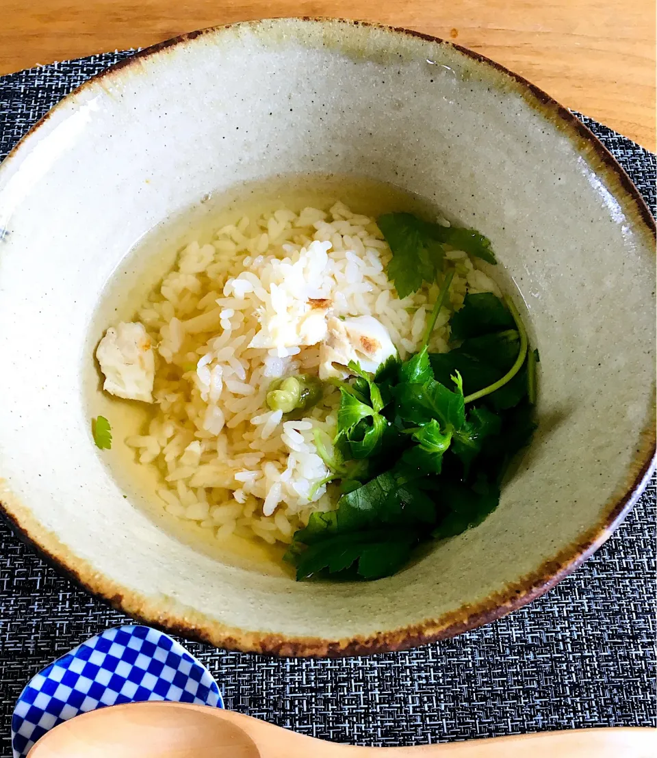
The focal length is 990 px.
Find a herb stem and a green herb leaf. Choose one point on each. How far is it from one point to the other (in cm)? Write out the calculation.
Herb stem: pixel (517, 360), depth ≈ 30.1 cm
Green herb leaf: pixel (355, 549), depth ≈ 28.0 cm
Gap across the image ≈ 7.4 cm
Depth gap = 30.1 - 28.0 = 2.1 cm
Total distance = √(gap across the image² + depth gap²) = √(7.4² + 2.1²) = 7.7 cm
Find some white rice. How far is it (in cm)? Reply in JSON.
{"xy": [238, 372], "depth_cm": 30.6}
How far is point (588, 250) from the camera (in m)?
0.283
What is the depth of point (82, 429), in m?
0.295
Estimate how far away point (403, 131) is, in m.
0.311
